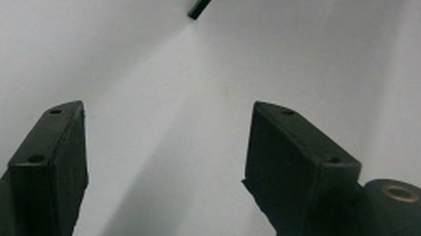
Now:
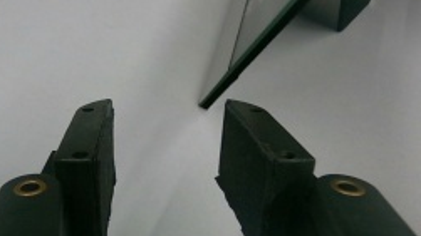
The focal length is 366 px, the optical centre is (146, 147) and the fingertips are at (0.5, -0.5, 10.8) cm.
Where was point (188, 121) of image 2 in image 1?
[175, 26]
